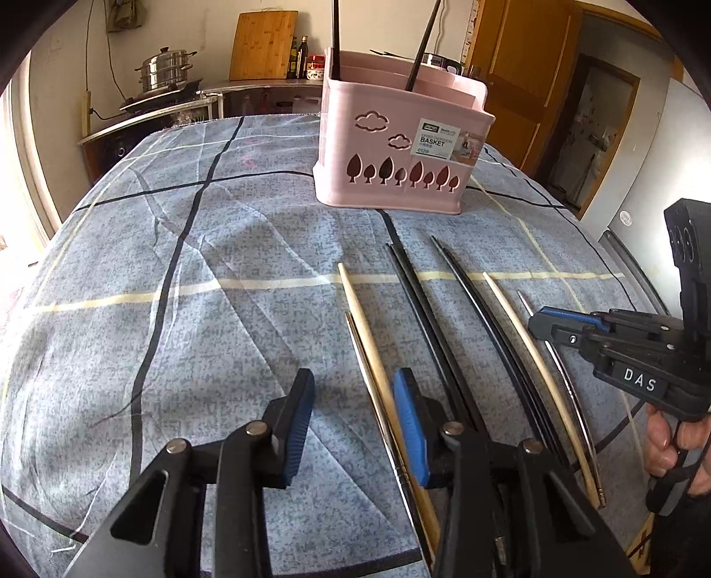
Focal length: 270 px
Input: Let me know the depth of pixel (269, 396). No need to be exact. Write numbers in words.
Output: Twelve centimetres
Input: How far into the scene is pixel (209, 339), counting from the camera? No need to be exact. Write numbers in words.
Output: Thirteen centimetres
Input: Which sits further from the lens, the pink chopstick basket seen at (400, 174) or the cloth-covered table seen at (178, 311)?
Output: The pink chopstick basket
